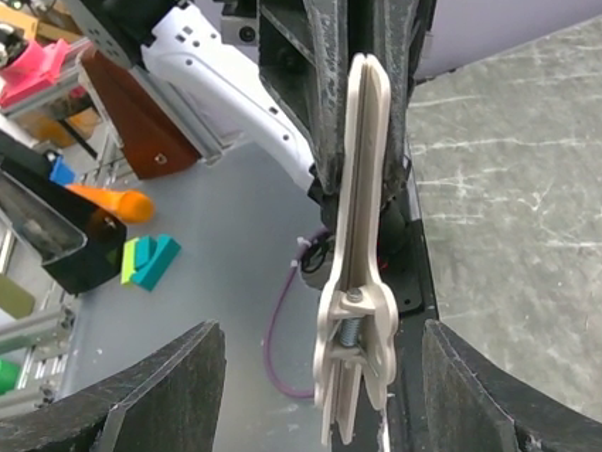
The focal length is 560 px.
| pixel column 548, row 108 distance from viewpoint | 63.4cm |
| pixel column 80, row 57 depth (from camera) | 79.2cm |
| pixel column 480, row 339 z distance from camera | 50.6cm |
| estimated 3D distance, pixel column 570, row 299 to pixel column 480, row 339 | 8.8cm |
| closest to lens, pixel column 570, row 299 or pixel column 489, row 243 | Pixel column 570, row 299 |
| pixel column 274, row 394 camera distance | 57.1cm |
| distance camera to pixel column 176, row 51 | 51.5cm |
